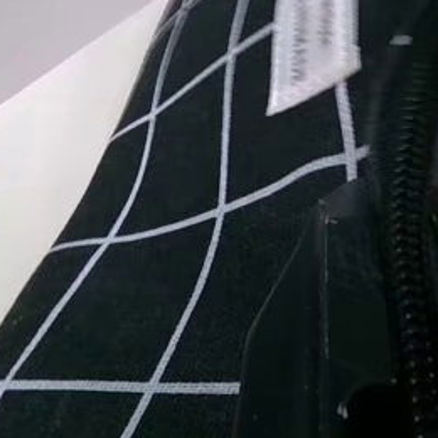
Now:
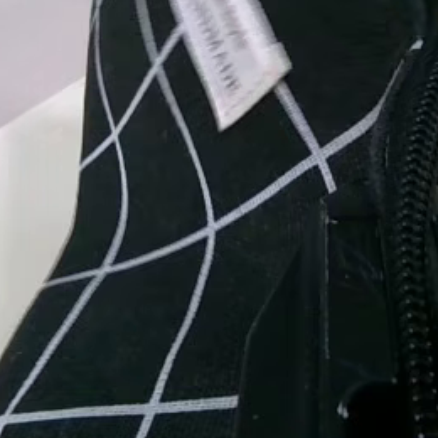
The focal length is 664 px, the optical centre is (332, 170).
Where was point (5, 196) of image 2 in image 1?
[43, 157]
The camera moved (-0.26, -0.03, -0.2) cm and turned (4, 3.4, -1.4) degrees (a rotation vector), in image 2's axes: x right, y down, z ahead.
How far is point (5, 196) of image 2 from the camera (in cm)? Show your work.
Match in image 1: (43, 157)
Lens distortion: small
Without the rotation = (43, 157) rotated by (-4, -3.4, 1.4) degrees = (-6, 196)
Shift in x = -6 − 5 = -11 px
Pixels from centre = -6 − 332 = -338 px
Depth = (focal length × move right − pixels from centre × move ahead) / shift = (664 × (-0.26) − (-338) × (-0.2)) / (-11) = (-172.64 − 67.6) / (-11) = -240.24 / (-11) = 21.8 cm
